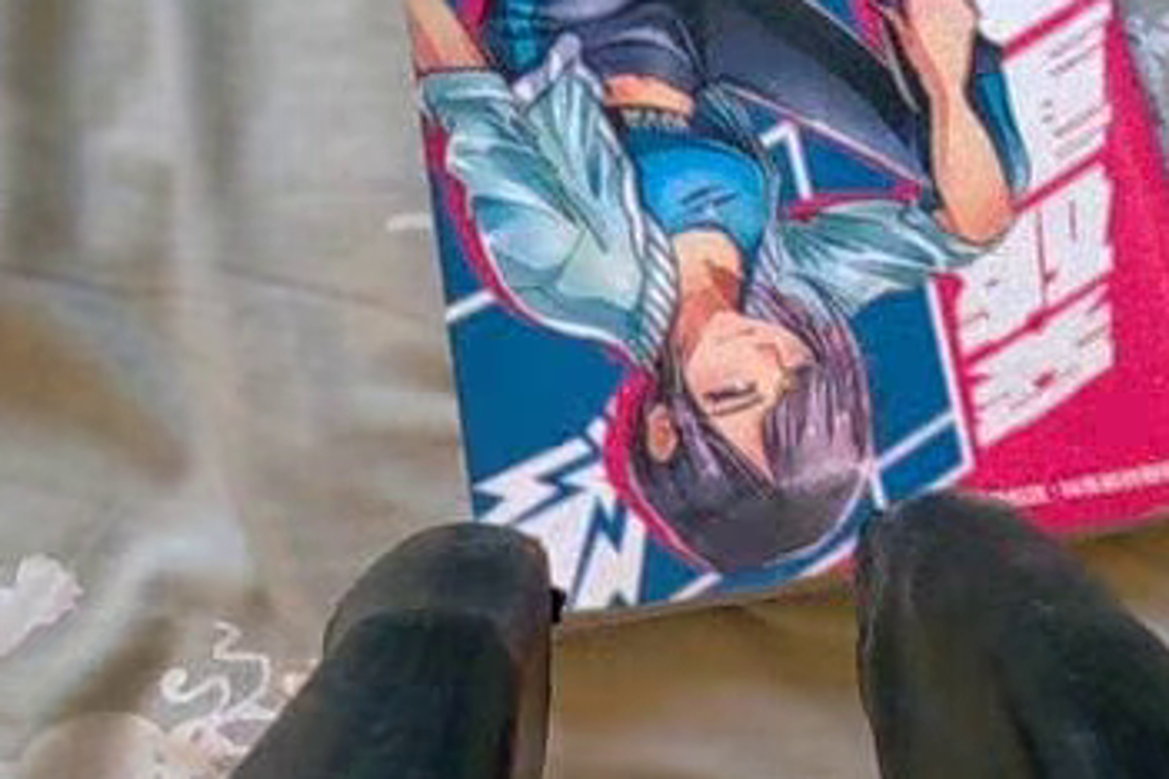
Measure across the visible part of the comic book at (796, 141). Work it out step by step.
Physical size ~ 14.4 cm
Opposite edges: (435, 193), (1141, 92)
Size in pixels = sqrt((1141 - 435)**2 + (193 - 92)**2) = 713 px
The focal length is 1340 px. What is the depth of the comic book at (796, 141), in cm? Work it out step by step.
Distance = focal length * physical size / size in pixels = 1340 * 14.4 / 713 = 27.1 cm
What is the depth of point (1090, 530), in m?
0.248
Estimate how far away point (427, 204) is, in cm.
28.3
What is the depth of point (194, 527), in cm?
27.4
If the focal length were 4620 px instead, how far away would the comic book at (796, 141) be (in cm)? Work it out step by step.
Distance = focal length * physical size / size in pixels = 4620 * 14.4 / 713 = 93.3 cm
